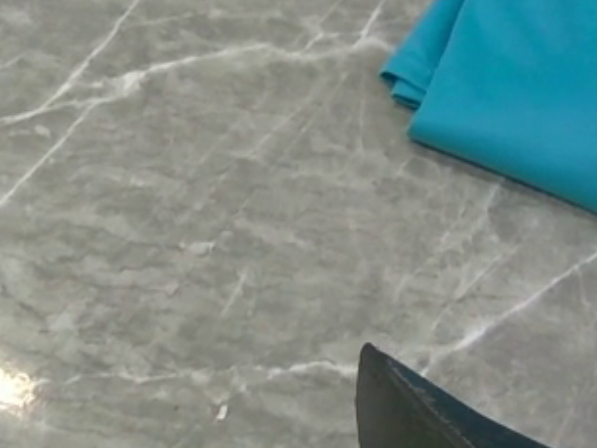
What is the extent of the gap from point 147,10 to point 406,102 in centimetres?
15.3

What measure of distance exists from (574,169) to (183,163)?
0.197 m

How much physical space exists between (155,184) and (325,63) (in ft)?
0.397

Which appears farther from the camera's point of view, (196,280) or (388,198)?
(388,198)

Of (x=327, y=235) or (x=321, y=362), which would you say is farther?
(x=327, y=235)

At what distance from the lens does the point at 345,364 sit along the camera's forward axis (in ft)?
1.227

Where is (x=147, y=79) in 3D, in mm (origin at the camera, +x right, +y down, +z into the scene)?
(-83, -79, 420)

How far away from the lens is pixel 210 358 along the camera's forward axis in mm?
364

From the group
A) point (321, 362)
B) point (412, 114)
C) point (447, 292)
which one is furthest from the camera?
point (412, 114)

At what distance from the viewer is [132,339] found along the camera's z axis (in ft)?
1.183

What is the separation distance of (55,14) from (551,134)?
273 millimetres

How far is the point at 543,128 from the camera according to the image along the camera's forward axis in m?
0.411

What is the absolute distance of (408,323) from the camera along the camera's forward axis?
0.388m

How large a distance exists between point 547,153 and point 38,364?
0.272 m

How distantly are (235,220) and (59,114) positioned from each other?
11.1 centimetres

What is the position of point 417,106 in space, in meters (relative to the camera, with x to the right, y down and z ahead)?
(0.063, -0.063, 0.432)

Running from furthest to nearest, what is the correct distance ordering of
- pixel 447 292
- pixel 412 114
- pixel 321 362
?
pixel 412 114, pixel 447 292, pixel 321 362

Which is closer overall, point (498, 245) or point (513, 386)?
point (513, 386)

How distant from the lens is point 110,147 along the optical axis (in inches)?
15.74

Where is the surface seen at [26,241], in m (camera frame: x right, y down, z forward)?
(-0.136, 0.008, 0.372)

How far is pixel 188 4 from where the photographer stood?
444 mm

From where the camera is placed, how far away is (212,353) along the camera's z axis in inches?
14.37

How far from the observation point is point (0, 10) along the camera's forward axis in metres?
0.423
